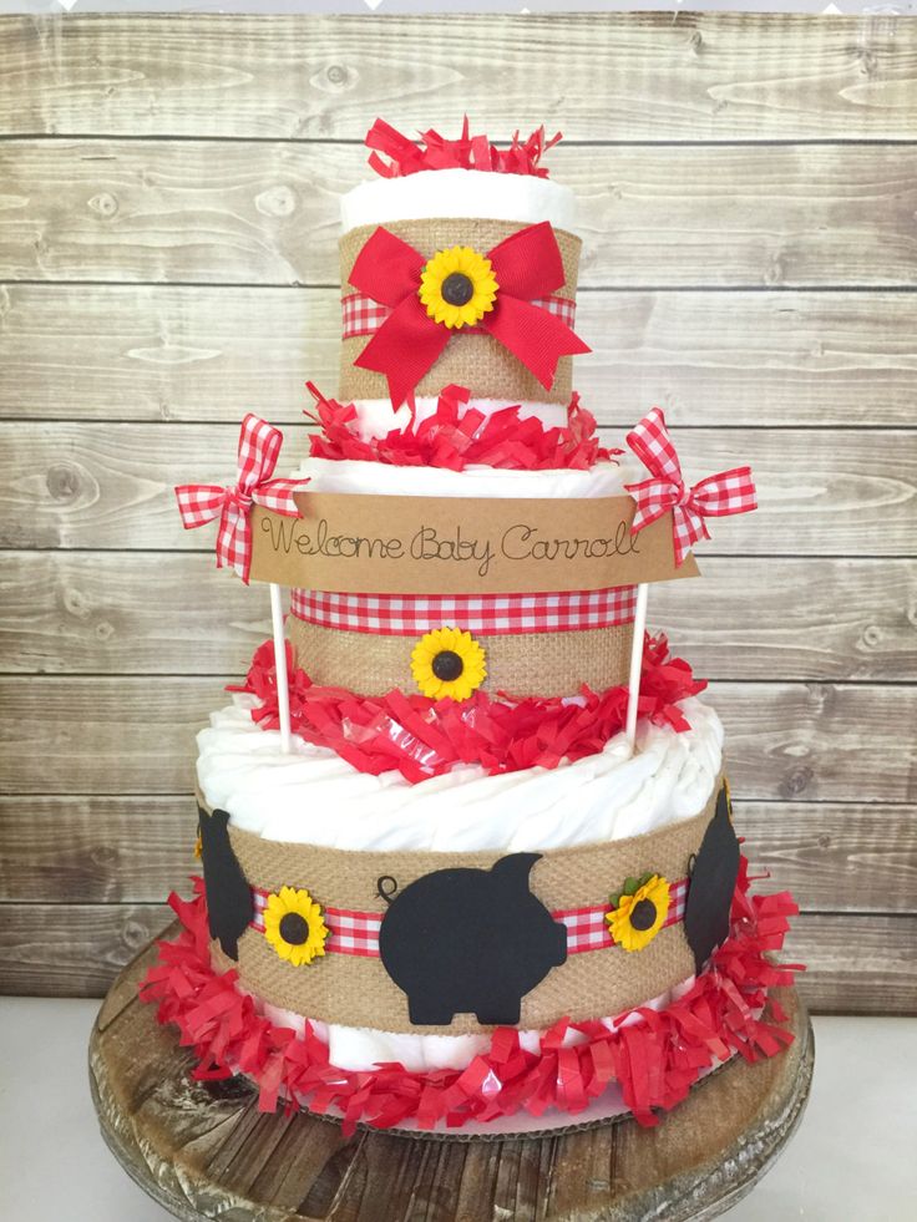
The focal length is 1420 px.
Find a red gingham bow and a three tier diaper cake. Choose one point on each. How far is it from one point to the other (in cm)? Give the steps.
Red gingham bow: pixel (242, 496), depth ≈ 62.7 cm
Three tier diaper cake: pixel (464, 710), depth ≈ 62.9 cm
Difference in the image plane ≈ 13.6 cm
Depth difference = 62.9 − 62.7 = 0.2 cm
Distance = √(difference in the image plane² + depth difference²) = √(13.6² + 0.2²) = 13.6 cm
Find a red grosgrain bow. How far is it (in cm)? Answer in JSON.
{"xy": [505, 323], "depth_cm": 62.7}
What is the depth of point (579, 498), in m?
0.61
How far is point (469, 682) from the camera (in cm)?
62.6
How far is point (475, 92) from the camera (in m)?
0.82
